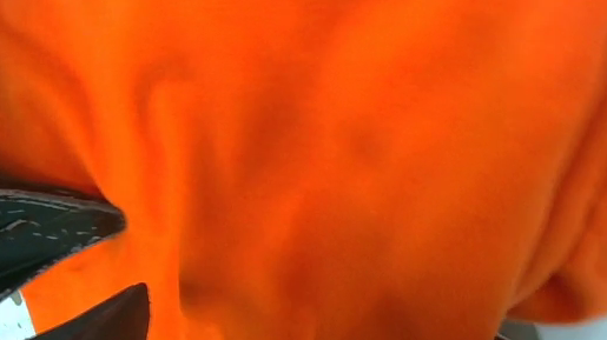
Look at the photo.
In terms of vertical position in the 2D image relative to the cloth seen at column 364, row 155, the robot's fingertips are further down.
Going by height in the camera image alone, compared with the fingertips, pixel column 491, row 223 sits higher.
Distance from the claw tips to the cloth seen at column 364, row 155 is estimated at 2.4 inches.
